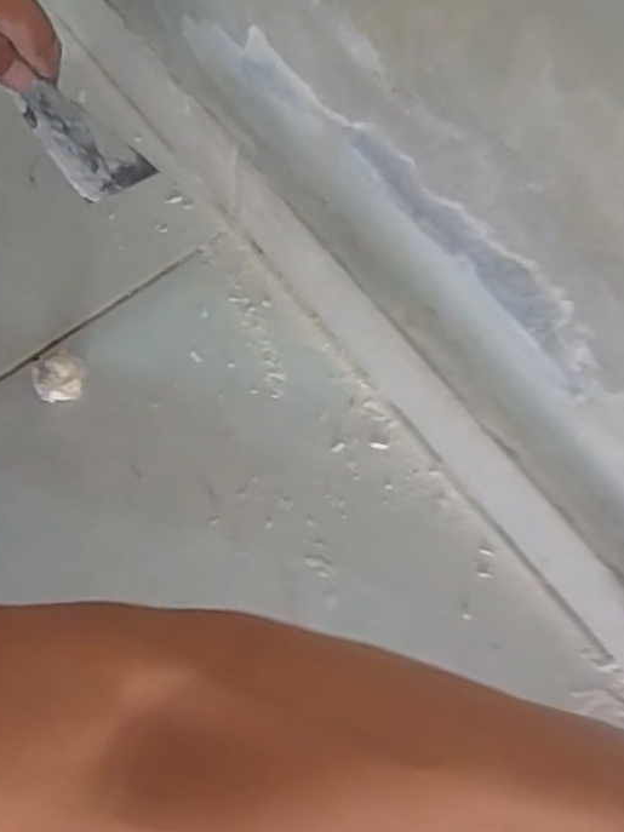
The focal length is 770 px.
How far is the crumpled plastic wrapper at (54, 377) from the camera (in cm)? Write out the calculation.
Edge pixels: (31, 374), (84, 374)
Actual size ≈ 3.7 cm
Size in the image = 84 − 31 = 53 px
Depth = focal length × actual size / size in the image = 770 × 3.7 / 53 = 53.8 cm
